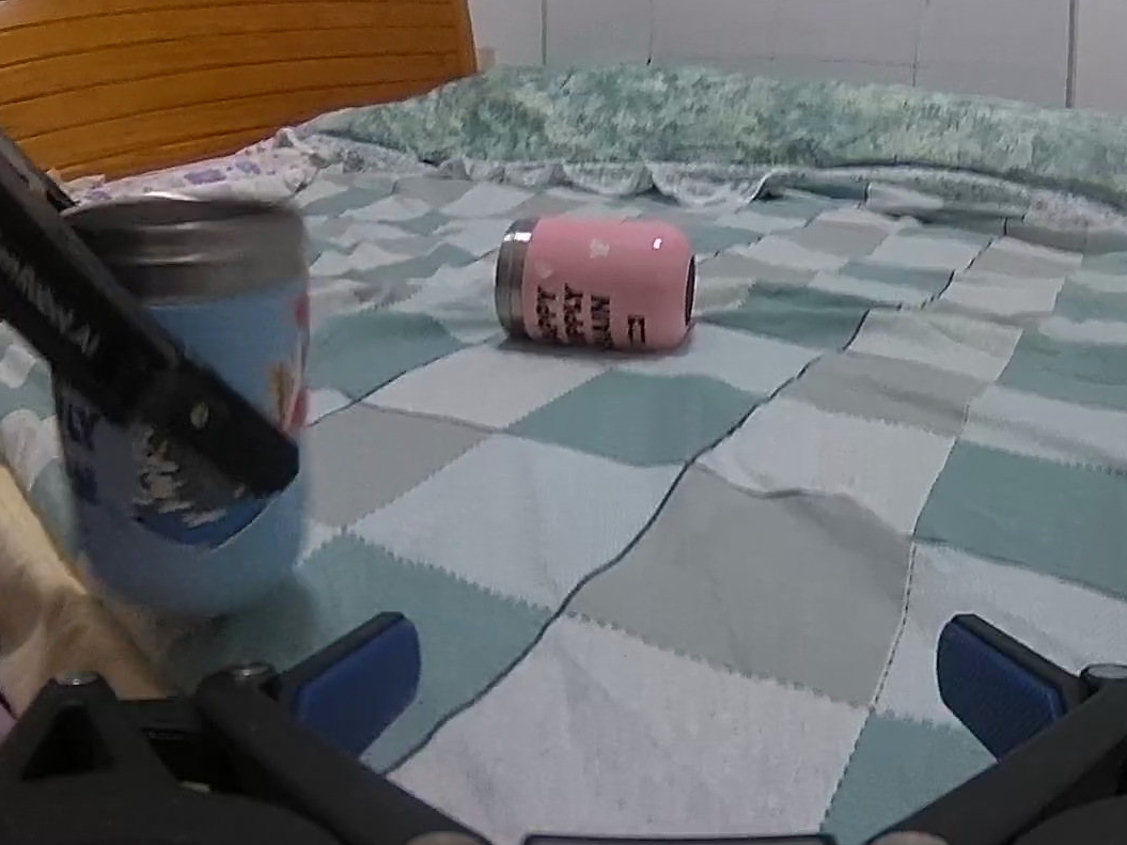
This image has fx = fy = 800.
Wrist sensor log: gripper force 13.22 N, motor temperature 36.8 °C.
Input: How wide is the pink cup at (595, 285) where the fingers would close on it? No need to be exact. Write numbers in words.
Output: Eight centimetres.
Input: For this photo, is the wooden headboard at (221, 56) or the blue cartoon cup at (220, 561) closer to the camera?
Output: The blue cartoon cup.
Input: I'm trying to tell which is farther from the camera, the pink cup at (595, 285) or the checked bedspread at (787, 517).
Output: The pink cup.
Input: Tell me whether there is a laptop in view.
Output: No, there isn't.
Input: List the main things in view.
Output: Two cups, a checked bedspread, a green blanket, a wooden headboard, black gripper parts
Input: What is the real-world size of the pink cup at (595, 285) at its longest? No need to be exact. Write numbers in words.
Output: Twelve centimetres.
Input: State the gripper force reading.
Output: 13.22 N
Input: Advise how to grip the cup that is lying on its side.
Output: Close the jaws gently around the middle of its rounded body, as it could roll if nudged.
